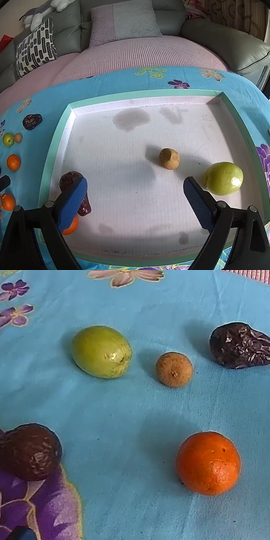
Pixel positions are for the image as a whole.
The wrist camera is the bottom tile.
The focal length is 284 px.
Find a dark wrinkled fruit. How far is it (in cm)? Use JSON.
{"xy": [28, 451], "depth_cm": 14.2}
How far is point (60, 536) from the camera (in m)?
0.141
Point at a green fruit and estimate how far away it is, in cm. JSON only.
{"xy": [102, 351], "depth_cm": 18.6}
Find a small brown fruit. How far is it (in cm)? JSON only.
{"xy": [174, 368], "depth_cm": 18.8}
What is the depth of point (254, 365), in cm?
21.0
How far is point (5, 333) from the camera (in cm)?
22.4
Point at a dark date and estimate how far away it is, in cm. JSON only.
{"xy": [243, 346], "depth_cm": 19.1}
